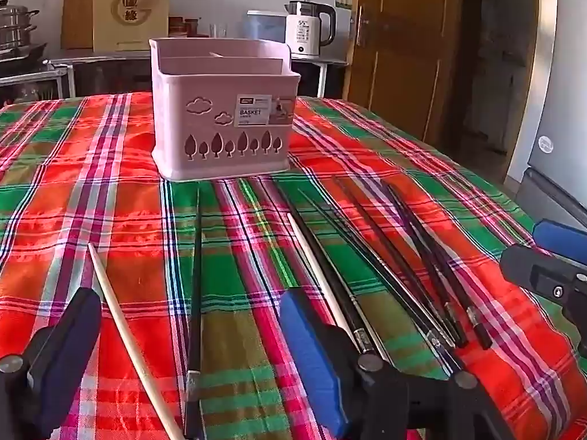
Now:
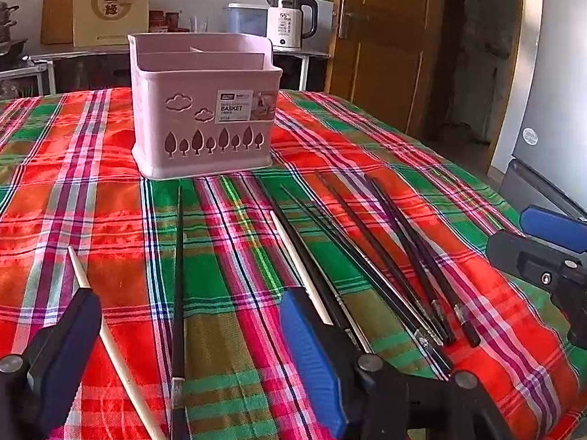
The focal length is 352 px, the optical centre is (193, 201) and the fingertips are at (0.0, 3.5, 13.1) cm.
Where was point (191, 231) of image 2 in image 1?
[210, 231]
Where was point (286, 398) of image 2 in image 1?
[299, 393]
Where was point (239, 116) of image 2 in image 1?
[258, 120]
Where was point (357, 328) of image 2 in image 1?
[370, 327]
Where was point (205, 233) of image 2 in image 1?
[223, 233]
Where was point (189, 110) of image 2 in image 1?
[209, 113]
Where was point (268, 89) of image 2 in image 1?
[286, 94]
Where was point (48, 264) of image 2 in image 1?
[68, 260]
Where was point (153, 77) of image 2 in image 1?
[174, 80]
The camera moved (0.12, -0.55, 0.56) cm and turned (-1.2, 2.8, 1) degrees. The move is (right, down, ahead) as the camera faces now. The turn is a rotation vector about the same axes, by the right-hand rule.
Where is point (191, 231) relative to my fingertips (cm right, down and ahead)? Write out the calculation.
Same point in image 1: (210, 231)
Lens distortion: small
Without the rotation = (210, 231) rotated by (1.2, -2.8, -1) degrees = (193, 223)
Disparity in y = 223 - 231 = -8 px, too small to triangulate
Depth ≈ 27.9 cm
Right of the camera = (x - centre x) * depth / focal length = (191 - 193) * 27.9 / 352 = -0.2 cm
Down from the camera = (y - centre y) * depth / focal length = (231 - 201) * 27.9 / 352 = 2.4 cm
Offset = (right, down, depth) - fingertips = (-0.2, 2.4, 27.9) - (0.0, 3.5, 13.1) = (-0.2, -1.1, 14.8) cm
Would closing now pinch that exact spot? no
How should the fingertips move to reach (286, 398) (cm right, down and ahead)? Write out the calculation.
Same point in image 1: (299, 393)
Lens distortion: noticeable, but triangulation still works here
Without the rotation = (299, 393) rotated by (1.2, -2.8, -1) degrees = (283, 379)
Disparity in y = 379 - 398 = -19 px
Pixels from centre = 379 - 201 = 178 px
Depth = (focal length * move down - pixels from centre * move ahead) / disparity = (352 * (-0.55) - 178 * 0.56) / (-19) = (-193.6 - 99.68) / (-19) = -293.28 / (-19) = 15.4 cm
Right of the camera ≈ 4.8 cm
Down from the camera ≈ 9.9 cm
Offset = (right, down, depth) - fingertips = (4.8, 9.9, 15.4) - (0.0, 3.5, 13.1) = (4.8, 6.4, 2.3) cm
Would closing now pinch that exact spot? no
